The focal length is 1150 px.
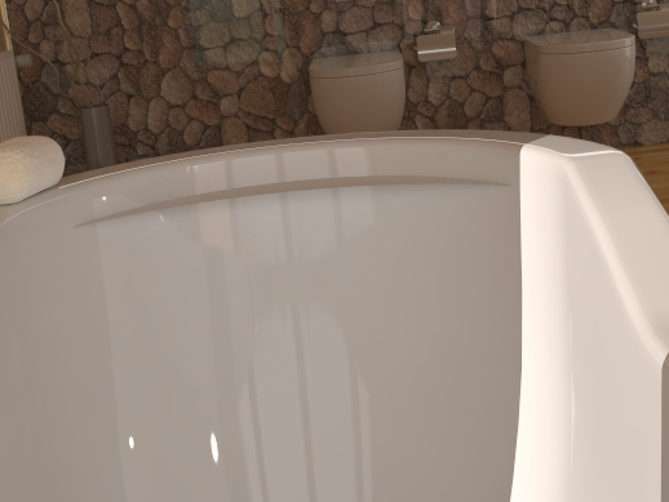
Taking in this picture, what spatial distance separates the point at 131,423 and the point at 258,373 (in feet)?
0.68

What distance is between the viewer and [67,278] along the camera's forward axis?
1550 mm

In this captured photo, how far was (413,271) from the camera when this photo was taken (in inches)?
65.9

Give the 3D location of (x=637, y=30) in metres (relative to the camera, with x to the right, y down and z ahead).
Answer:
(1.24, -0.91, 4.70)

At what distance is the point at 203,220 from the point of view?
168 centimetres

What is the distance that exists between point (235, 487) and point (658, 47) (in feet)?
11.2

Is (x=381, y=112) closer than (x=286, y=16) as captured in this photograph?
Yes

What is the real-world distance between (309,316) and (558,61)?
111 inches

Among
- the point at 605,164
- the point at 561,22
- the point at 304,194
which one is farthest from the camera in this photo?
the point at 561,22

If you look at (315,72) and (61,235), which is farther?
(315,72)

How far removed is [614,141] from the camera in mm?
4822

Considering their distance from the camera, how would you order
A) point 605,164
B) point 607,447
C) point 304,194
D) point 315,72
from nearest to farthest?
point 607,447 → point 605,164 → point 304,194 → point 315,72

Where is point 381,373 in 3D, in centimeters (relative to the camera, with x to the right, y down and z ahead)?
(7, 18, 171)

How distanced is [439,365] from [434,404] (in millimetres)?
56

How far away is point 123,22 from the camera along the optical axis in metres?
4.72

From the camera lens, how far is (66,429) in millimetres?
1527

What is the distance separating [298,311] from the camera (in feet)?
5.65

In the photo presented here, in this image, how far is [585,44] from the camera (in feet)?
13.8

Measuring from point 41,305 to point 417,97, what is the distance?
11.3ft

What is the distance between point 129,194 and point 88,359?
0.79 feet

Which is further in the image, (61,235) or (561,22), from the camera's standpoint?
(561,22)

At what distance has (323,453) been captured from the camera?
1.71 meters

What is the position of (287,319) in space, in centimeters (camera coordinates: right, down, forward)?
(-7, 10, 172)
